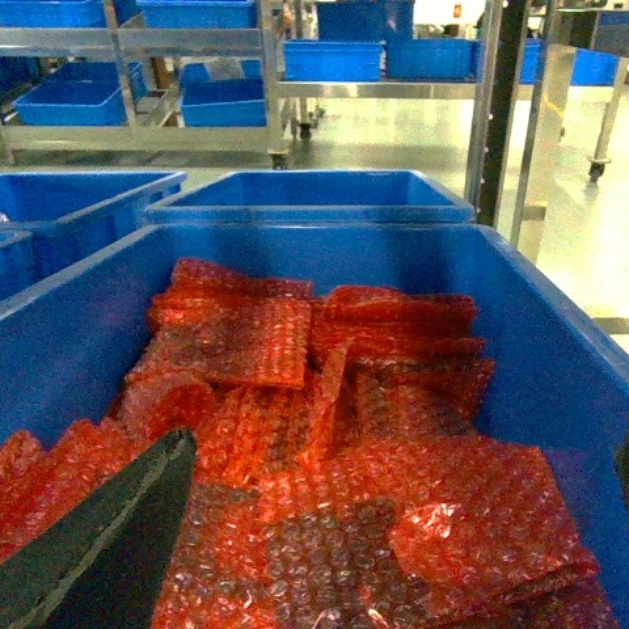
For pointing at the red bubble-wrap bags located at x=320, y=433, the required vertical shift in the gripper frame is down.
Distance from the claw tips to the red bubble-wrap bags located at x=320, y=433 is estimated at 23 centimetres.
